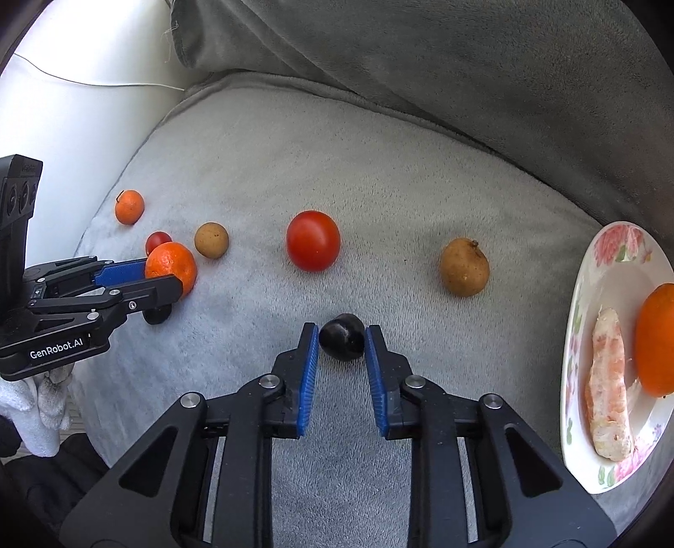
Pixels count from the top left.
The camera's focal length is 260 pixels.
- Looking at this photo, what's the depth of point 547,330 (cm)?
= 11.4
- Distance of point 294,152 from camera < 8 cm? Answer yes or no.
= no
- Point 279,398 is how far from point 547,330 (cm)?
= 14.8
